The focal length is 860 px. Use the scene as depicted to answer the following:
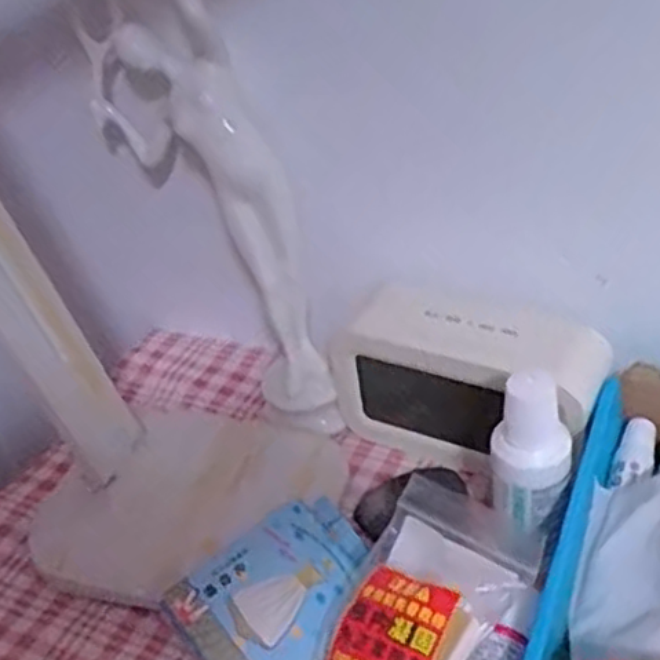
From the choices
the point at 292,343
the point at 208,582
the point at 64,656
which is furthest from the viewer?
the point at 292,343

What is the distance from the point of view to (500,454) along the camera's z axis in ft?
1.147

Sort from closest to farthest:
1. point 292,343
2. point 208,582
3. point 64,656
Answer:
1. point 208,582
2. point 64,656
3. point 292,343

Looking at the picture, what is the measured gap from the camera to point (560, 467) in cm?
34.7

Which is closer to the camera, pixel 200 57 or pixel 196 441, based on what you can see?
pixel 200 57

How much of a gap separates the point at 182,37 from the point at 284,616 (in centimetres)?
25.6

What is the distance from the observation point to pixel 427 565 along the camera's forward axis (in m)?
0.352

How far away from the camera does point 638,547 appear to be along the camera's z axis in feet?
1.098

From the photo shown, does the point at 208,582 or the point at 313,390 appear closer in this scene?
the point at 208,582

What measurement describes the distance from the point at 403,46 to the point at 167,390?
0.238m

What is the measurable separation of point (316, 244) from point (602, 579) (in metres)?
0.217

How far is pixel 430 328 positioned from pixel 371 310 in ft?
0.106

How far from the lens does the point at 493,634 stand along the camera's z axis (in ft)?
1.017

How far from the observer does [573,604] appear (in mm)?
337

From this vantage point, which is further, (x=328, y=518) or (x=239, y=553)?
(x=328, y=518)

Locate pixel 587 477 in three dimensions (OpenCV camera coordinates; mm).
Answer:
(107, 61, 350)

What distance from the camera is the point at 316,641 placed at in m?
0.341

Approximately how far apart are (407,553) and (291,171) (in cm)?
19.6

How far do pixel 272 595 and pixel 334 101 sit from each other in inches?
9.26

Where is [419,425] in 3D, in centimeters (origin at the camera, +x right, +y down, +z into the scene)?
(4.7, 5.0, 44.7)

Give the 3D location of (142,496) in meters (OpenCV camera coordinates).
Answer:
(-0.092, 0.082, 0.425)

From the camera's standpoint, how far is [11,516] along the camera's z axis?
45.6 centimetres

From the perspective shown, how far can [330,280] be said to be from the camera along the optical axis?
456 millimetres
